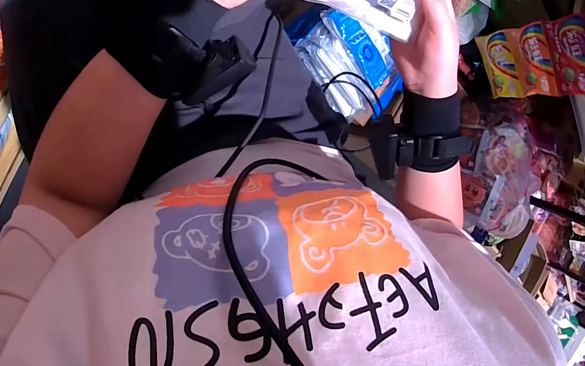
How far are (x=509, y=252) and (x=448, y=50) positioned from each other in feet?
5.34

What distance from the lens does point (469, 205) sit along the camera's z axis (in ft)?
2.86

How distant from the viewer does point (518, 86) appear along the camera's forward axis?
649 mm

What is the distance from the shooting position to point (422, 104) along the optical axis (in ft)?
1.04

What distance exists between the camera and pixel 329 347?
169 mm

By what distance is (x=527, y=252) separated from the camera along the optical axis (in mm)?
1572

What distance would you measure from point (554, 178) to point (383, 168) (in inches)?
55.09

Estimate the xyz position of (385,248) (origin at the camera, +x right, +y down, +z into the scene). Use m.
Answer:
(0.059, 0.042, 0.207)

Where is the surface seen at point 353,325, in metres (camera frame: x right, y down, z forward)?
(0.036, 0.080, 0.177)

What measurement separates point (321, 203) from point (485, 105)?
0.90 m

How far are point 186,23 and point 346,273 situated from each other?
200mm

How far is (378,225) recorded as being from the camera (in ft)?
0.72

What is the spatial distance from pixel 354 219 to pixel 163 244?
123mm

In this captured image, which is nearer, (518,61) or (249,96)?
(249,96)

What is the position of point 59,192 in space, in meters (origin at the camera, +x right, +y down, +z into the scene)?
(-0.192, 0.013, 0.233)

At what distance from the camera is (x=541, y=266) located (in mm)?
1864

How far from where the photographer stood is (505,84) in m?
0.67

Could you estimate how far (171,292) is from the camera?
0.17m

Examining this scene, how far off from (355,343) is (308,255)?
0.204ft
